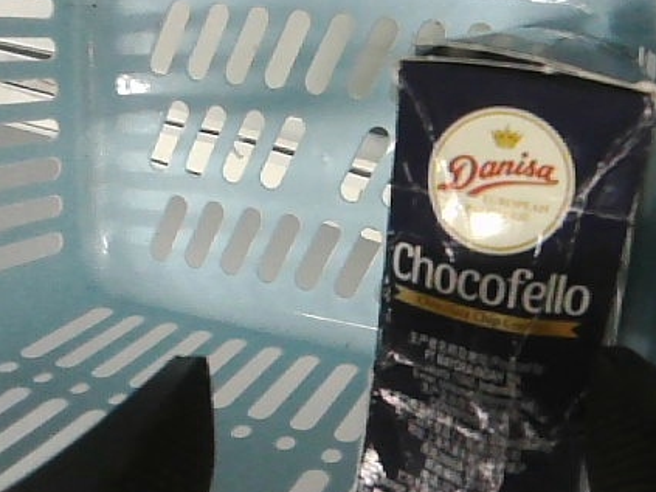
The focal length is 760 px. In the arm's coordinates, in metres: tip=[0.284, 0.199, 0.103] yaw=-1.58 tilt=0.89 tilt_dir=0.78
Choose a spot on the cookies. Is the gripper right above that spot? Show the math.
Cookies: pixel (489, 337)
Where the gripper would land: (434, 410)
Offset right in the image ~ 0.012 m
Offset up in the image ~ 0.012 m
Image right, in the arm's axes = (cos(yaw), sin(yaw)) = (cos(-1.58), sin(-1.58)) = (-0.009, -1.000)
Image up, in the arm's axes = (-sin(yaw), cos(yaw)) = (1.000, -0.009)
Move = offset right * image right + offset up * image up = 0.012 * (-0.009, -1.000) + 0.012 * (1.000, -0.009) = (0.012, -0.012) m
New position = tip + move = (0.284, 0.199) + (0.012, -0.012) = (0.296, 0.187) m
Distance to move = sqrt(0.012**2 + (-0.012)**2) = 0.017 m
Lined up (within 0.02 m)? 0.017 < 0.02, so yes
